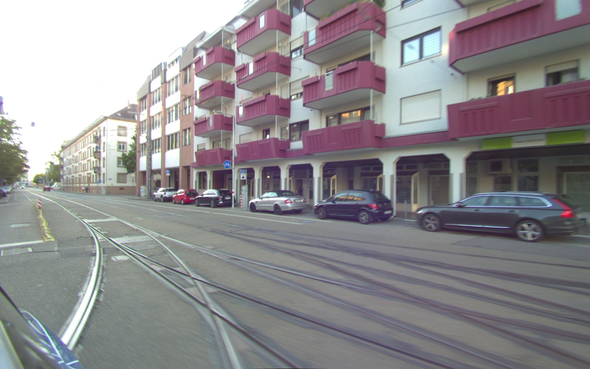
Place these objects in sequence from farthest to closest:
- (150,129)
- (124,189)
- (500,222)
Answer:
(124,189) → (150,129) → (500,222)

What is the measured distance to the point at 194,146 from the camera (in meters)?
32.4

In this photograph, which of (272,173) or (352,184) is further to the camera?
(272,173)

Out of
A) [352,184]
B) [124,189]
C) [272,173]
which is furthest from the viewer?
[124,189]

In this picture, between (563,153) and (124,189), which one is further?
(124,189)

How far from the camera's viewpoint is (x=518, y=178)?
48.0 ft

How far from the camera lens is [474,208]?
33.8ft

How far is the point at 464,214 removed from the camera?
1051 cm

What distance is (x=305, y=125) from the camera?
946 inches

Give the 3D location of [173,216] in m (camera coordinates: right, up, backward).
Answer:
(-6.28, -1.71, -16.41)

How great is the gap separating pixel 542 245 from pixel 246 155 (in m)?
17.9

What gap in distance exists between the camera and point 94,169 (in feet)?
235

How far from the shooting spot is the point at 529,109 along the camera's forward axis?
10.1 metres

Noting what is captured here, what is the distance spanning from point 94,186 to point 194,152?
52360mm

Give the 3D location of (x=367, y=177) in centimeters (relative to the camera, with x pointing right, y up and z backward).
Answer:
(522, 42, -2067)

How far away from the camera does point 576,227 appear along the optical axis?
846cm

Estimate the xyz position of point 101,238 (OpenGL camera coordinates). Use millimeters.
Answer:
(-5823, -1646, -9455)

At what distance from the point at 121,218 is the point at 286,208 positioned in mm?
8495

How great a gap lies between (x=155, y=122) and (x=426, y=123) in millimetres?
38283

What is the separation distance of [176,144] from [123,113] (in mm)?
33314

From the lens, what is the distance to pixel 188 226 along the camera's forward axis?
482 inches

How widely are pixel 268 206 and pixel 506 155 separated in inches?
499
